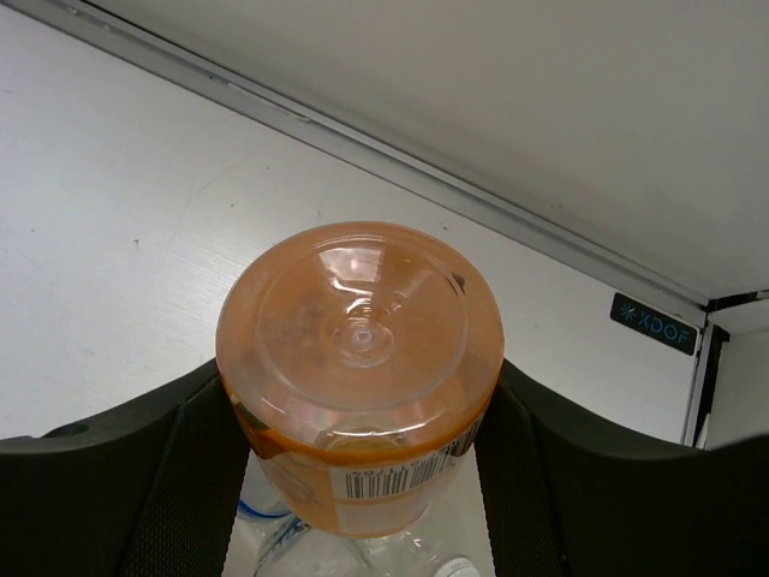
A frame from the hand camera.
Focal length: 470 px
Width-wise, the orange bottle comes in at 7 centimeters.
The direct distance between the small dark label at column 629, row 311 and the orange bottle at column 362, row 343 works out to 50 centimeters.
